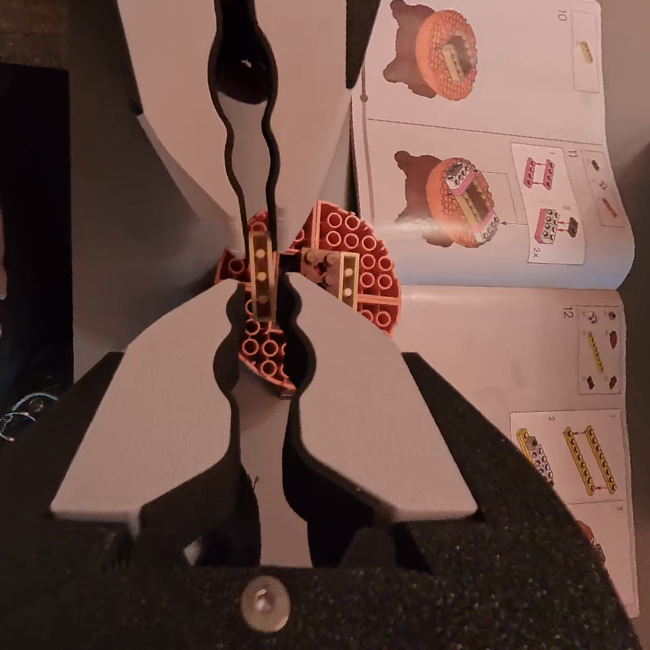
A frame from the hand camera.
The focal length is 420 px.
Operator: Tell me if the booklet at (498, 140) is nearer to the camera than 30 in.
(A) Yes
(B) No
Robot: A
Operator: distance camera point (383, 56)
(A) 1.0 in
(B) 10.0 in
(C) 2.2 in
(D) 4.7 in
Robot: B
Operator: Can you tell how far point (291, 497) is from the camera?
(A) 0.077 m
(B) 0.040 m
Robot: A
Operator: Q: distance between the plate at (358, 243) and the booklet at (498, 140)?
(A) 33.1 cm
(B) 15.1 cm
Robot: B
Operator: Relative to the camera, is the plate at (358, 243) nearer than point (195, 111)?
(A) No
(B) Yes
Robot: A
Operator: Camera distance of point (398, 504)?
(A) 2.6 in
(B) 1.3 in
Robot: A
